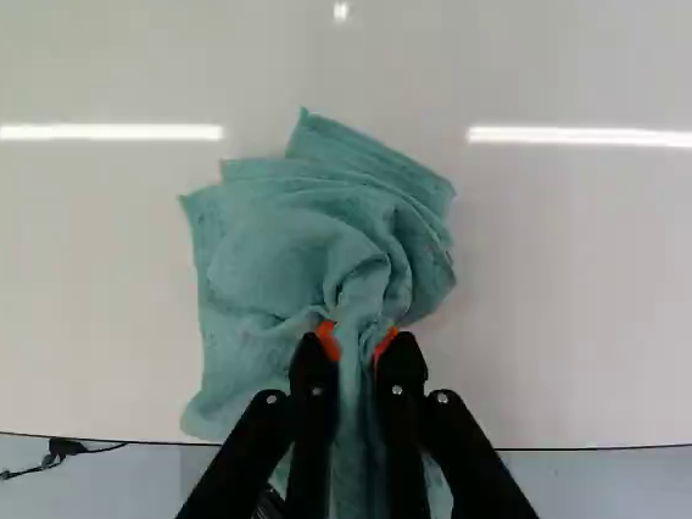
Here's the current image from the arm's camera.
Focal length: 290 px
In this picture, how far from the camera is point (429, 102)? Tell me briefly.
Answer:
Estimated at 8.2 inches.
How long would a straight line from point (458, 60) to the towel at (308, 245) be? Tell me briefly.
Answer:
Estimated: 6.9 inches.
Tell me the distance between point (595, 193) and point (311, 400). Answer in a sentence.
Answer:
I'd say 9.2 inches.
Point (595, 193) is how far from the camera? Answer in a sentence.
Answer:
I'd say 7.9 inches.
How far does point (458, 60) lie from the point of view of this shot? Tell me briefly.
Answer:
Around 8.2 inches.
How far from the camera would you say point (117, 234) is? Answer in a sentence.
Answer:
I'd say 8.7 inches.
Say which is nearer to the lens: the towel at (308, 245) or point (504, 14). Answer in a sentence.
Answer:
The towel at (308, 245) is the nearer one.
